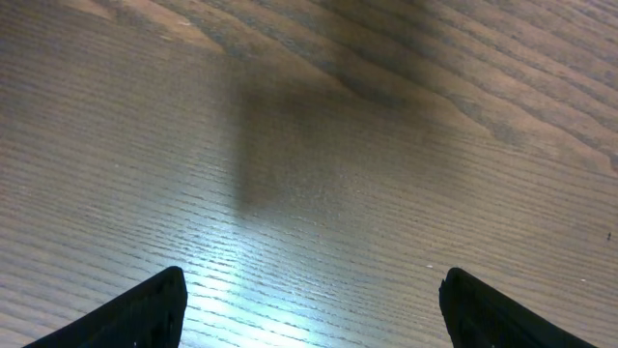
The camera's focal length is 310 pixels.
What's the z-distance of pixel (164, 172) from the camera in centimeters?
17.2 cm
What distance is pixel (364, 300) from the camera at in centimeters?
18.5 cm
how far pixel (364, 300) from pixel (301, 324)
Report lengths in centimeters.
3.9 cm
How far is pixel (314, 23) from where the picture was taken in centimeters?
17.4 cm
